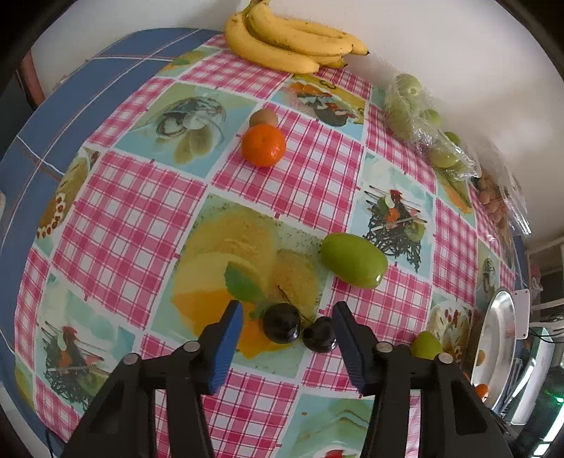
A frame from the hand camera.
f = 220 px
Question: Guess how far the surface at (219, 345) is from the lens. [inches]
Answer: It's roughly 2.8 in from the lens.

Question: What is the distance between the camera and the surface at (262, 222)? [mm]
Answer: Somewhere near 167 mm.

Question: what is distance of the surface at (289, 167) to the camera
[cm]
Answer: 18.6 cm.

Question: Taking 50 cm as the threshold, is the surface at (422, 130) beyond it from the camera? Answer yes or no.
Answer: no

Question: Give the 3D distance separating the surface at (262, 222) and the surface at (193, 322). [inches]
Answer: ~3.6 in

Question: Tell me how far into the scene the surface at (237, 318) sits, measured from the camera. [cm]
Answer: Its depth is about 9.7 cm.

